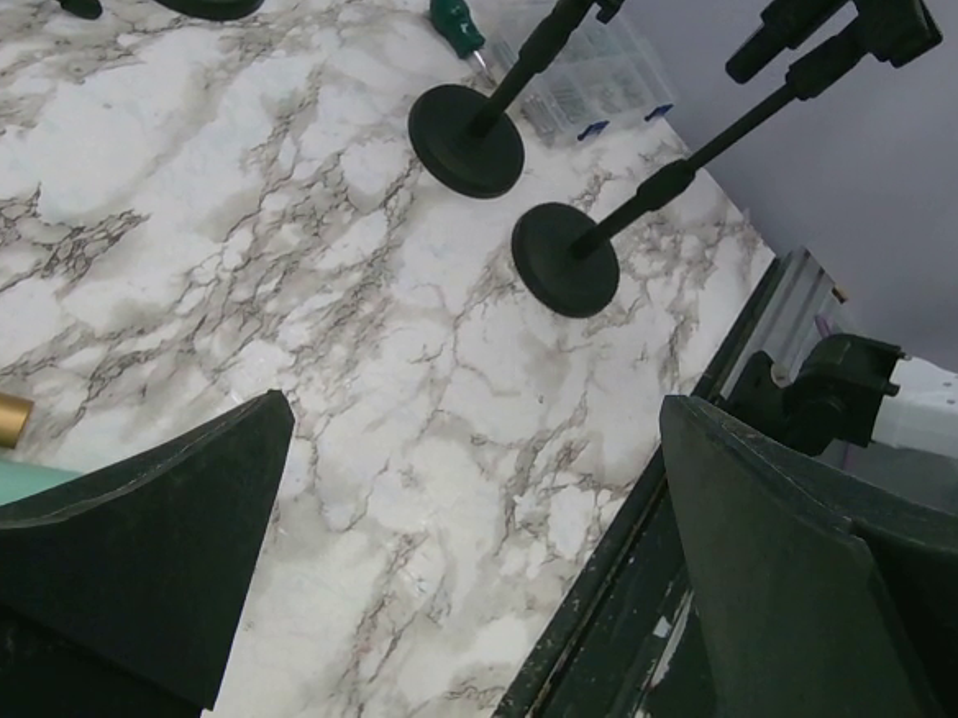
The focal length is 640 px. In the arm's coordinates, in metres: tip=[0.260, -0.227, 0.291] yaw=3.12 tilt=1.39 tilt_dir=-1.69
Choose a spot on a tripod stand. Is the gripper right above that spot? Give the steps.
Tripod stand: at (84, 5)
Spot straight below the gripper: (249, 564)
Offset right in the image ≈ -0.171 m
Offset up in the image ≈ 0.329 m
Image right, in the arm's axes = (cos(yaw), sin(yaw)) = (cos(3.12), sin(3.12)) = (-1.000, 0.022)
Image up, in the arm's axes = (-sin(yaw), cos(yaw)) = (-0.022, -1.000)
Move = offset right × image right + offset up × image up = -0.171 × (-1.000, 0.022) + 0.329 × (-0.022, -1.000) = (0.164, -0.333) m
Goal = tip + move = (0.260, -0.227) + (0.164, -0.333) = (0.424, -0.560) m
Distance to move = √(0.164² + (-0.333)²) = 0.371 m
Lined up (within 0.02 m)? 0.371 ≥ 0.02, so no
